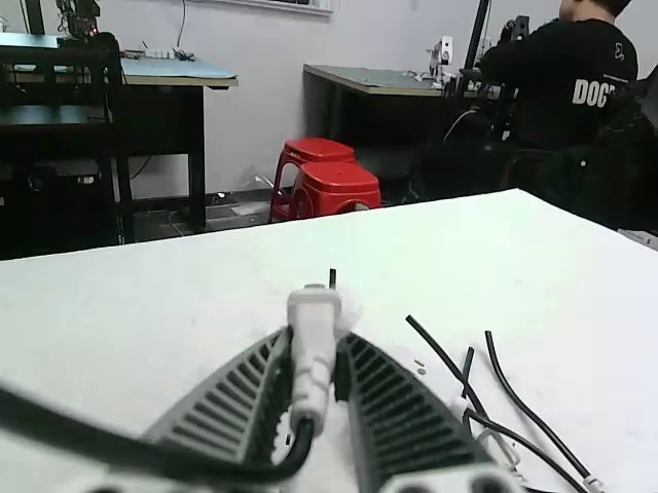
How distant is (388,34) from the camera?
2430 mm

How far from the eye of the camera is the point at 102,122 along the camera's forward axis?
3.719ft

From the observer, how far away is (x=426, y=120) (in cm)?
261.8

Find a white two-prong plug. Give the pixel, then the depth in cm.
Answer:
(313,337), 12.1 cm

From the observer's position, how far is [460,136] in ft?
7.30

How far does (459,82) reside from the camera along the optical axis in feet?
7.02

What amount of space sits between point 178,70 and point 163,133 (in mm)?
235

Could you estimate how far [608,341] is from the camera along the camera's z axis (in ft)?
1.28

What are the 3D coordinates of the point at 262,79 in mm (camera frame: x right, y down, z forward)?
(-310, -788, 2186)

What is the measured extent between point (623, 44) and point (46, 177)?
1.78 m

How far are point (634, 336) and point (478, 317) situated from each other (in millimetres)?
135

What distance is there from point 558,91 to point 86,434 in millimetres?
1789

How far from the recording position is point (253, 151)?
7.619ft

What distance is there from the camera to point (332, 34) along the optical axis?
2.27m

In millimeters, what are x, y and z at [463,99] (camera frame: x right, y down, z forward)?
(639, -703, 2212)

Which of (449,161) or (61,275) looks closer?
(61,275)

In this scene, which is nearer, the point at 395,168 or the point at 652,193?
the point at 652,193

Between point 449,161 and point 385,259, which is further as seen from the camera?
point 449,161
